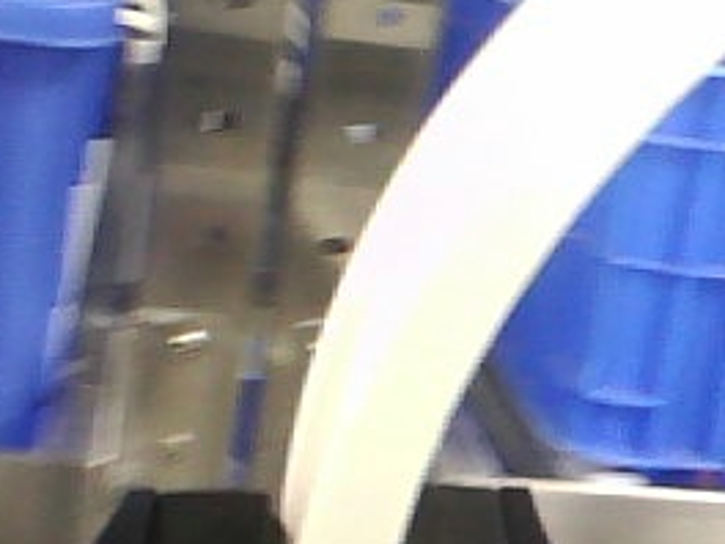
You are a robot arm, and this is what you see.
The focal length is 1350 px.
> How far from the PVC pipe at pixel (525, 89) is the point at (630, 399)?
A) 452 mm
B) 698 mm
A
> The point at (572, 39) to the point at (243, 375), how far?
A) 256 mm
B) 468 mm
B
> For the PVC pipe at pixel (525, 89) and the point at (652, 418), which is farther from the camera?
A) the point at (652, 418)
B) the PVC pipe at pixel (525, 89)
A
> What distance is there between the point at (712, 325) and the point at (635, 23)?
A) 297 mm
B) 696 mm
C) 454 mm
C
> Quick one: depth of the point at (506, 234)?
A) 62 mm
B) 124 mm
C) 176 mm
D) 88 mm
D
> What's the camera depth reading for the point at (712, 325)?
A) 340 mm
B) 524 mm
B
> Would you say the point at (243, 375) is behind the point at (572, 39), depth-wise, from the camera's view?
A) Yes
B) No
A
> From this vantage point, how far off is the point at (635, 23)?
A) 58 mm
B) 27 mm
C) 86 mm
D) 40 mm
C
